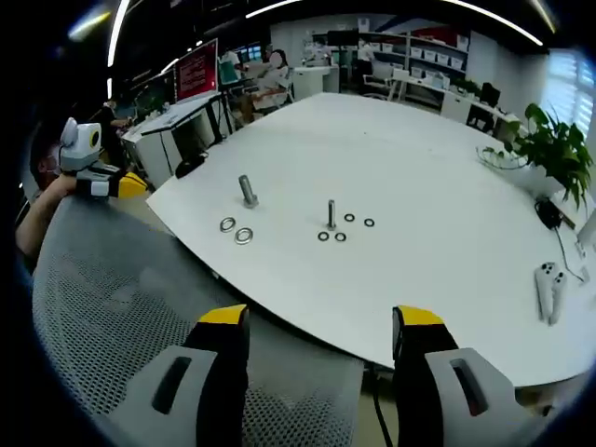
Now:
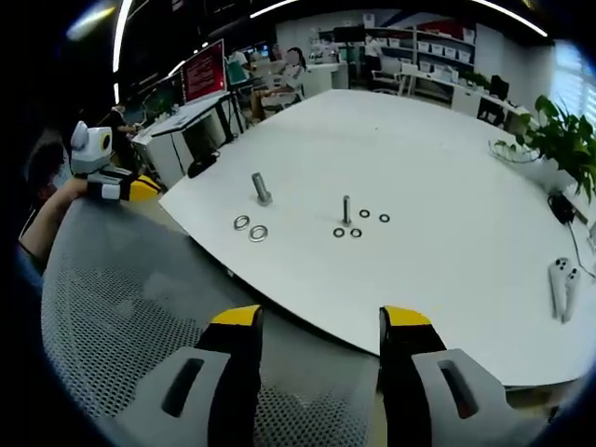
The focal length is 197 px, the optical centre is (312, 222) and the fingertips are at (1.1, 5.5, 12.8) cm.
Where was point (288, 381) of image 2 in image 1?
[273, 383]
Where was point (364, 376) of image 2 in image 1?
[348, 379]
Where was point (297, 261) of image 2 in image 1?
[282, 264]
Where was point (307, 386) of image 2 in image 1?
[293, 388]
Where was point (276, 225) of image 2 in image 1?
[262, 228]
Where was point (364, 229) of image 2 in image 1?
[349, 233]
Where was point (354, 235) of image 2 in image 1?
[338, 239]
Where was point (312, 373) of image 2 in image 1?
[297, 376]
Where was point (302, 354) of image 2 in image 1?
[287, 357]
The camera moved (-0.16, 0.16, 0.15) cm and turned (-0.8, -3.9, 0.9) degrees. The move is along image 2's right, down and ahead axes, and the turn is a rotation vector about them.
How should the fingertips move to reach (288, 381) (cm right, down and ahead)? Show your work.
Match in image 1: (273, 383)
Lens distortion: too large to triangulate
Estimated depth ≈ 17.0 cm
Right of the camera ≈ -2.8 cm
Down from the camera ≈ 18.2 cm
Offset = (right, down, depth) − fingertips = (-2.8, 18.2, 17.0) − (1.1, 5.5, 12.8) = (-3.9, 12.7, 4.2) cm
Would the fingertips close on that exact spot? no
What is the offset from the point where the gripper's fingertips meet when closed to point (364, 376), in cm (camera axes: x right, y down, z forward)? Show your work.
Match in image 1: (348, 379)
Lens distortion: too large to triangulate
Estimated depth ≈ 16.5 cm
Right of the camera ≈ 5.8 cm
Down from the camera ≈ 17.3 cm
Offset = (right, down, depth) − fingertips = (5.8, 17.3, 16.5) − (1.1, 5.5, 12.8) = (4.7, 11.8, 3.7) cm
Would the fingertips close on that exact spot? no
